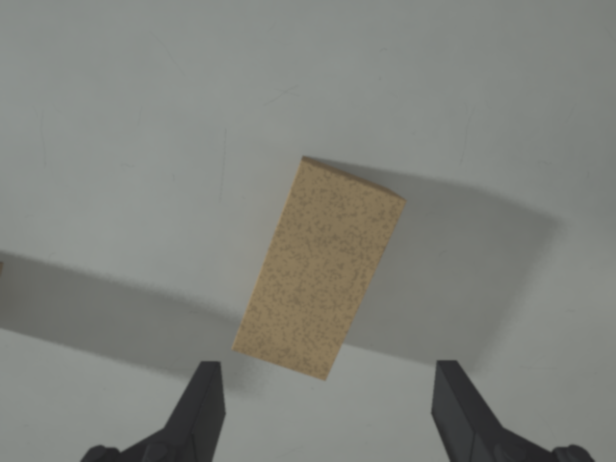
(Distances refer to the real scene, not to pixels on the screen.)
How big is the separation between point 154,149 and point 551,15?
0.915 ft

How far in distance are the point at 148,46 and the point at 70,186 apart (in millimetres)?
114

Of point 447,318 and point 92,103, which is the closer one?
point 92,103

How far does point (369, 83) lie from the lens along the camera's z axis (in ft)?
0.812

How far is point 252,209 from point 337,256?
8.2 centimetres

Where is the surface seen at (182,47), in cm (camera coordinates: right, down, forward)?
(-8.3, -12.1, 24.3)

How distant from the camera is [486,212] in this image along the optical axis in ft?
0.883

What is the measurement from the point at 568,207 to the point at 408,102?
0.463ft

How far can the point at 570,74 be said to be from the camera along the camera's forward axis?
0.245 metres

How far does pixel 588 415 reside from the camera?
0.312 meters

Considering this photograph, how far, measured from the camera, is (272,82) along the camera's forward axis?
0.813 feet

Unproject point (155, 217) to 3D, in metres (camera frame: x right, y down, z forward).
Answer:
(-0.113, -0.010, 0.271)

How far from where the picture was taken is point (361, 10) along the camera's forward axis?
0.777 feet

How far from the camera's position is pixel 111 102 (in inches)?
9.91

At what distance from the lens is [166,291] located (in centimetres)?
28.6

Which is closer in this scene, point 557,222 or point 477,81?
point 477,81

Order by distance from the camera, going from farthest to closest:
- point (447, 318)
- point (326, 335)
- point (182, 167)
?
point (447, 318) > point (182, 167) > point (326, 335)
